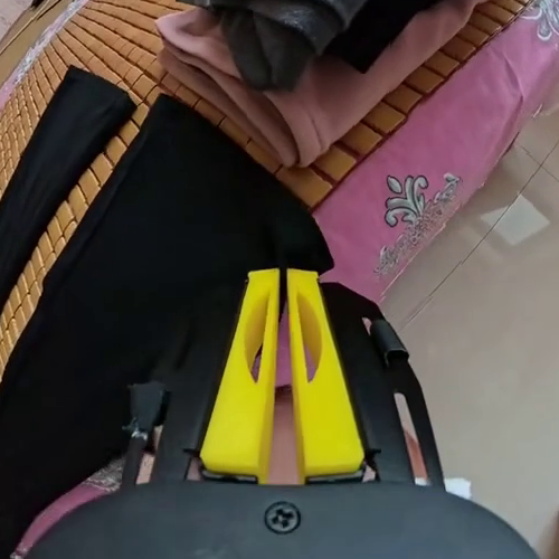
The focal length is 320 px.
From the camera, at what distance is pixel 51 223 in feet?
0.98

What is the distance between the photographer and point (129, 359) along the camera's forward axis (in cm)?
22.8

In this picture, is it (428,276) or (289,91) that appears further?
(428,276)

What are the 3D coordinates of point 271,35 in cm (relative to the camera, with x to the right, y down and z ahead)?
(-0.4, -10.9, 11.8)

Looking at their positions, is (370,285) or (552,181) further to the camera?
(552,181)

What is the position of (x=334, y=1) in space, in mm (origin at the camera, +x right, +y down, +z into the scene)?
(21, -107, 93)

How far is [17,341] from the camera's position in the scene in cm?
28.9

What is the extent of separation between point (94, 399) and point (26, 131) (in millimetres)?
466

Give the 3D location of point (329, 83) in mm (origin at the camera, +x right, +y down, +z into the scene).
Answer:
(26, -104, 149)

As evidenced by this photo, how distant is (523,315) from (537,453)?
29.4 centimetres

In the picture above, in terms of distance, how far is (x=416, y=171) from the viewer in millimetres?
198

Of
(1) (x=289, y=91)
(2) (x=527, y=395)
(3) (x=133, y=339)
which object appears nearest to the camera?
(1) (x=289, y=91)

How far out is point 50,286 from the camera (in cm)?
26.7

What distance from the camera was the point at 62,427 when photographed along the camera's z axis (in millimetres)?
249

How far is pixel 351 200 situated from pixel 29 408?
0.38m

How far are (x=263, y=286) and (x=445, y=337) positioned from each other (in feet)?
1.99

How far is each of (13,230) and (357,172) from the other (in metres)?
0.41

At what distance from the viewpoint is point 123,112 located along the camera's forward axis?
10.69 inches

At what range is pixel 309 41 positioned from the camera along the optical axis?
10.7 centimetres

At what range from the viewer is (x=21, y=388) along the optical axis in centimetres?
28.0

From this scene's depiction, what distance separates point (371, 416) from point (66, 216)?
34.4cm

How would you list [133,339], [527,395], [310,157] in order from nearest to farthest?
[310,157]
[133,339]
[527,395]
